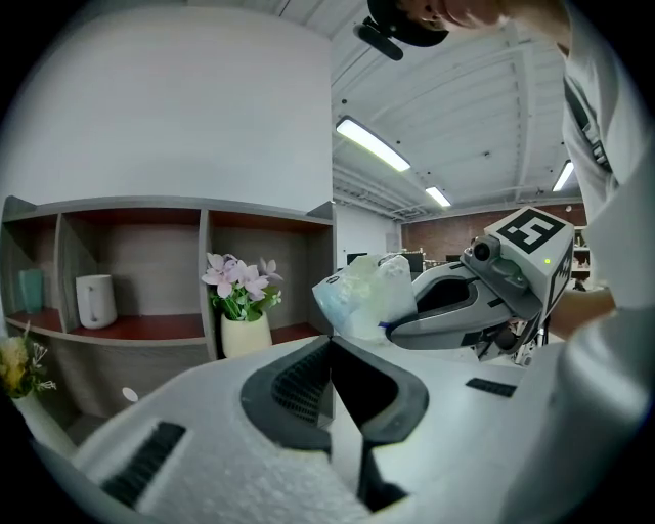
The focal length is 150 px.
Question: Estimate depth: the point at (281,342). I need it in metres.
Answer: 0.317 metres.

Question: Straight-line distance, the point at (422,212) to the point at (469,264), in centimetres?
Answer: 458.7 centimetres.

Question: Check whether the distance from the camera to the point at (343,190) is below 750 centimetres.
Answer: Yes.

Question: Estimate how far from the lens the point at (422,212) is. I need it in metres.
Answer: 3.781 metres.

